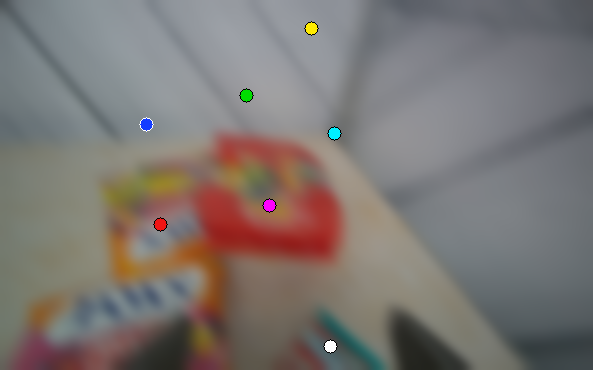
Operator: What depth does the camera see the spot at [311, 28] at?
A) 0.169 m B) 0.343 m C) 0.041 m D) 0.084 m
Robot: B
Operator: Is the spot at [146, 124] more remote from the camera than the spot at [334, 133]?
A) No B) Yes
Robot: A
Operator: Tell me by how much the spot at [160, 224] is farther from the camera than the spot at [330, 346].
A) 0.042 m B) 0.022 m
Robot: A
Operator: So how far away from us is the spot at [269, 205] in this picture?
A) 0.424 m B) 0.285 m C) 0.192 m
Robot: C
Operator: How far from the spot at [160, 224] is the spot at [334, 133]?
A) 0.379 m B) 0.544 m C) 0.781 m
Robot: A
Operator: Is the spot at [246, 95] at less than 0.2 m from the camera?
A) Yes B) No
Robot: B
